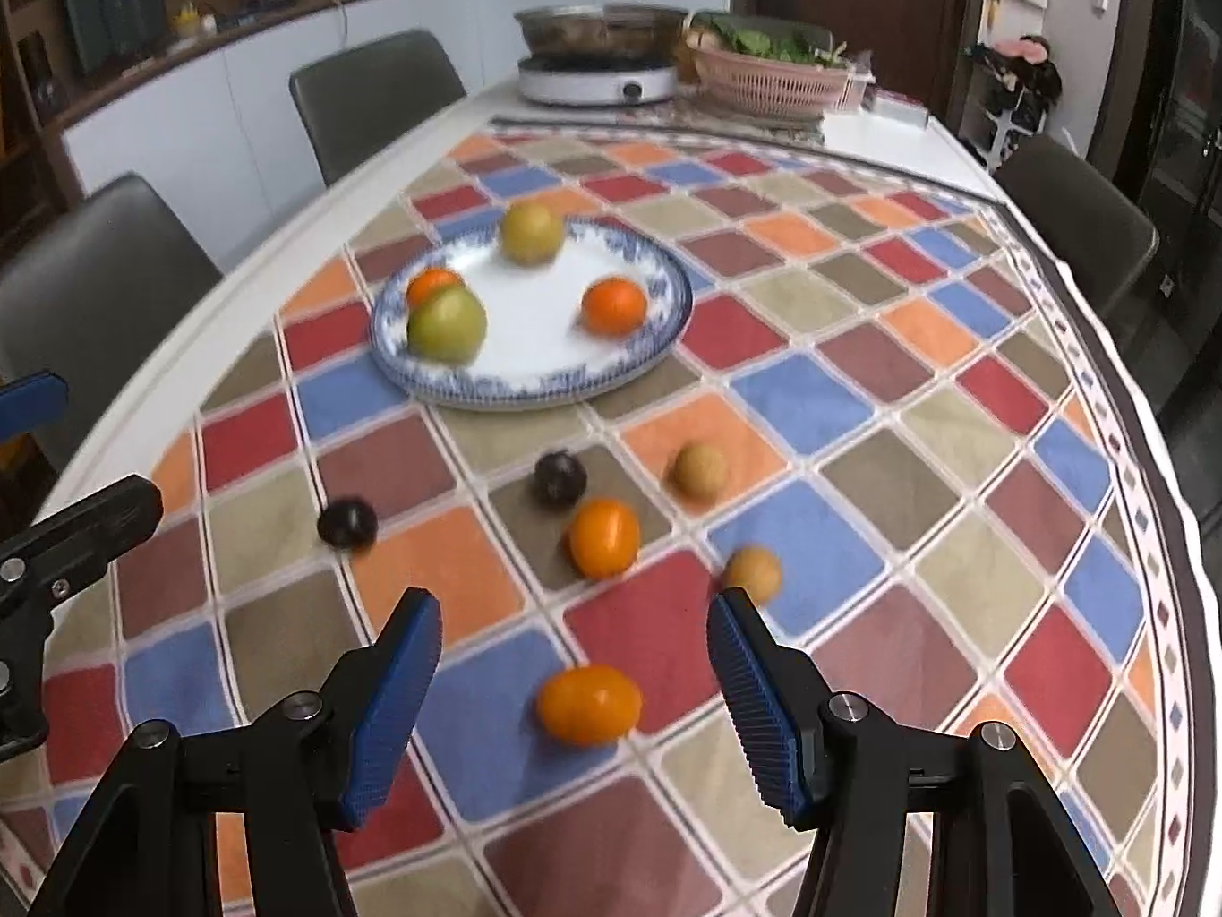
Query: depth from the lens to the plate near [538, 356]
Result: 0.327 m.
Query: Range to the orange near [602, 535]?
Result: It's 0.222 m away.
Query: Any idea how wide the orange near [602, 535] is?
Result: It measures about 0.030 m.
